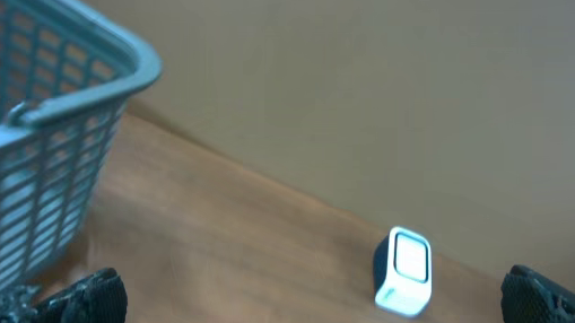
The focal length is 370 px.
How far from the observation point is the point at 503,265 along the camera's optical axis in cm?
78.9

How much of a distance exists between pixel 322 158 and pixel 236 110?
0.628 ft

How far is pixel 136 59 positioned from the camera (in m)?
0.382

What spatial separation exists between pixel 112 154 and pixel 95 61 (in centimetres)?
27.5

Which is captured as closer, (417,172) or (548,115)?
(548,115)

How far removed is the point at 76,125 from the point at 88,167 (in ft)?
0.270

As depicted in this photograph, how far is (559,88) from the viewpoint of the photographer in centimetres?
56.8

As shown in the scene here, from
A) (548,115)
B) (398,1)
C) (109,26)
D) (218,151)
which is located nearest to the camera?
(109,26)

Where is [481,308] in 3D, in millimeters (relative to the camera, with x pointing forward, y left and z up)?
(709, -392, -298)

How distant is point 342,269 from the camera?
2.130 ft

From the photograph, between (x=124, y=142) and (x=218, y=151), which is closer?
(x=124, y=142)

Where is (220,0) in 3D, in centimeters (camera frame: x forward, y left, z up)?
(60.8, 10.8, 26.5)

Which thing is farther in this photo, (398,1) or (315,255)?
(315,255)

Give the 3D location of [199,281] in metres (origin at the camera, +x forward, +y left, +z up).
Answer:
(0.526, 0.122, -0.169)

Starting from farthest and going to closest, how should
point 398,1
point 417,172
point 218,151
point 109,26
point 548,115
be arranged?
point 218,151 > point 417,172 > point 548,115 > point 398,1 > point 109,26

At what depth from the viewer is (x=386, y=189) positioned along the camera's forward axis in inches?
29.14

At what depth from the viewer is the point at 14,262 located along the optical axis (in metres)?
0.369

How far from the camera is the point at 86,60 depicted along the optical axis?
41.8 centimetres

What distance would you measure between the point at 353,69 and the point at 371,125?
0.113m

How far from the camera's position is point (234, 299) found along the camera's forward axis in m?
0.524

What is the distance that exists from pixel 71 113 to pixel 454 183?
2.130 ft

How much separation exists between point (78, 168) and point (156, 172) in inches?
11.57

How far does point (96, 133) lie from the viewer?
35.6cm
